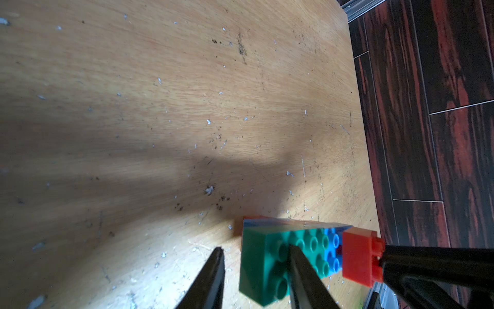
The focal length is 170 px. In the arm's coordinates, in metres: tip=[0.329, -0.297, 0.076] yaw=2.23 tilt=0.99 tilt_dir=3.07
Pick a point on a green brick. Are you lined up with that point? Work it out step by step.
Green brick: at (265, 281)
Spot straight below the gripper: (253, 254)
Error right in the picture ≈ -0.006 m, ignoring height (the point only appears right of the landing spot because of the viewpoint)
Error up in the picture ≈ -0.007 m
Picture right, in the arm's axes = (cos(yaw), sin(yaw)) = (cos(2.23), sin(2.23)) = (-0.612, 0.790)
Picture up, in the arm's axes = (-sin(yaw), cos(yaw)) = (-0.790, -0.612)
Move = error right × picture right + error up × picture up = -0.006 × (-0.612, 0.790) + (-0.007) × (-0.790, -0.612) = (0.009, 0.000) m
Target = tip + move = (0.329, -0.297) + (0.009, 0.000) = (0.338, -0.297) m
Distance to move = √(0.009² + 0.000²) = 0.009 m
Lined up (within 0.02 m)? 0.009 < 0.02, so yes
